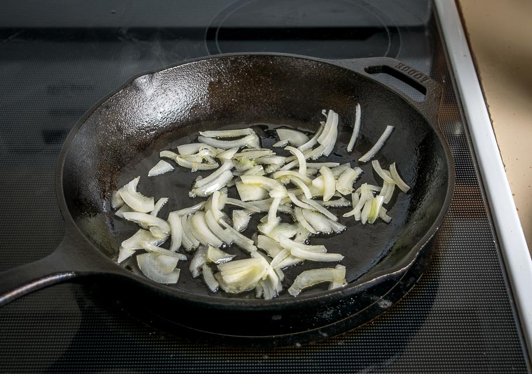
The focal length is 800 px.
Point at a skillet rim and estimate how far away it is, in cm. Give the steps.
Pixel: (269, 303)
Edge pixels: (61, 213), (453, 183)
Span in the image = √((453 - 61)² + (213 - 183)²) = 393 px
True span ≈ 25.6 cm
Depth = focal length × true span / span in the image = 800 × 25.6 / 393 = 52.1 cm
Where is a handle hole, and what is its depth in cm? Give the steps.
Pixel: (398, 82)
Edge pixels: (366, 66), (425, 96)
Span in the image = √((425 - 366)² + (96 - 66)²) = 66 px
True span ≈ 6.0 cm
Depth = focal length × true span / span in the image = 800 × 6.0 / 66 = 72.7 cm
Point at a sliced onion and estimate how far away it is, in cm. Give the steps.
Pixel: (231, 143)
Edge pixels: (197, 141), (259, 142)
Span in the image = √((259 - 197)² + (142 - 141)²) = 62 px
True span ≈ 5.3 cm
Depth = focal length × true span / span in the image = 800 × 5.3 / 62 = 68.4 cm
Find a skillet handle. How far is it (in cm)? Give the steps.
Pixel: (404, 77)
Edge pixels: (337, 61), (439, 103)
Span in the image = √((439 - 337)² + (103 - 61)²) = 110 px
True span ≈ 9.3 cm
Depth = focal length × true span / span in the image = 800 × 9.3 / 110 = 67.6 cm
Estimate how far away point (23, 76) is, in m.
0.76
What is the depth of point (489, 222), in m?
0.63
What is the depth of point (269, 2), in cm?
83.1
